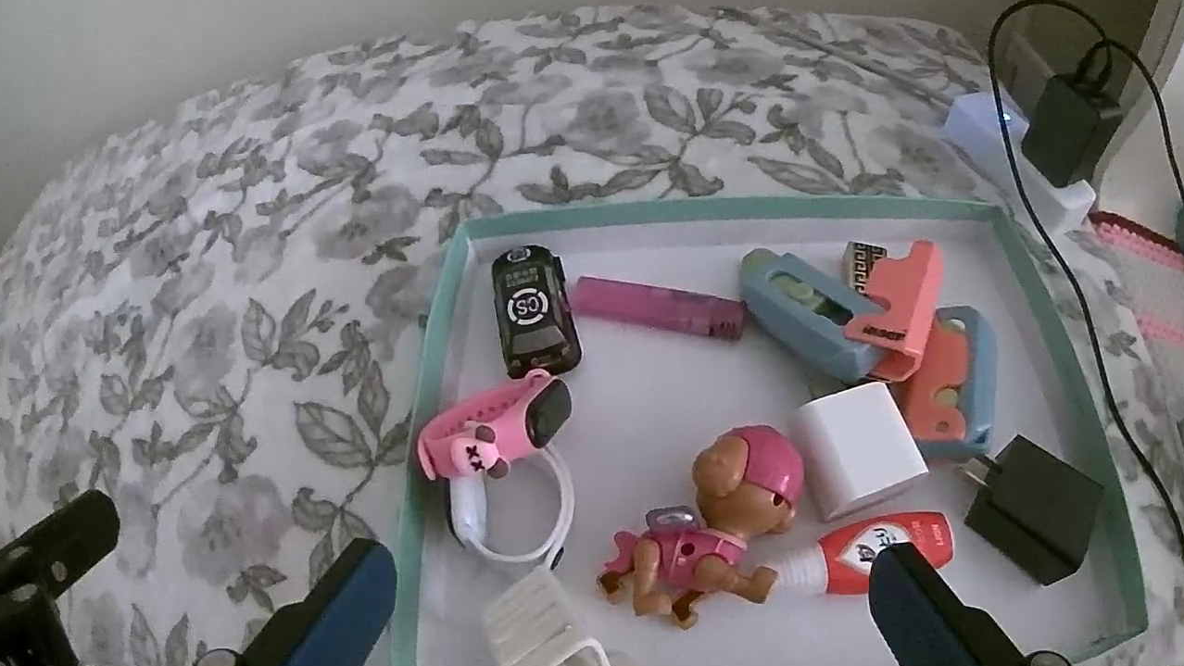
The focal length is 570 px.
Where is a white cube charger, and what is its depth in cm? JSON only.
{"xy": [856, 445], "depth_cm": 19.7}
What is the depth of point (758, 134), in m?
0.33
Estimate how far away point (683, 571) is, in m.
0.18
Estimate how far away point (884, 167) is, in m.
0.32
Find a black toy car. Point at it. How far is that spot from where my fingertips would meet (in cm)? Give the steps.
Where the fingertips would meet: at (632, 533), depth ≈ 12.9 cm
Black toy car: at (536, 328), depth ≈ 23.2 cm
Ahead = object depth − fingertip depth = 23.2 − 12.9 = 10.3 cm
Right of the fingertips ≈ -3.8 cm
Down from the fingertips ≈ -5.6 cm
Straight-line distance = √(ahead² + right² + down²) = √(10.3² + (-3.8)² + (-5.6)²) = 12.3 cm
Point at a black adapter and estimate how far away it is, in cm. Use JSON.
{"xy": [1036, 508], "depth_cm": 17.6}
